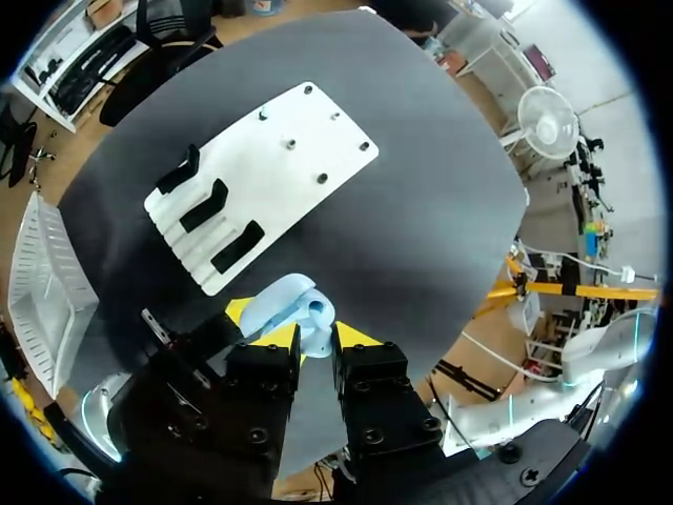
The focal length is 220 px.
Pick the nearer of the spot at [457, 371] and the spot at [341, 58].
The spot at [341, 58].
Which is more close to camera, the spot at [413, 271] or the spot at [466, 88]?
The spot at [413, 271].
am i right that the spot at [233, 170] is further from camera than the spot at [451, 184]
True or false?
False.
How far from the camera would you say the spot at [298, 411] is?
10.1 in.
So how far is the spot at [466, 88] from the spot at [457, 371]?
96.5 in.
Taking depth into account, what's the distance between the spot at [298, 411] and the spot at [413, 271]?
10.6 in.
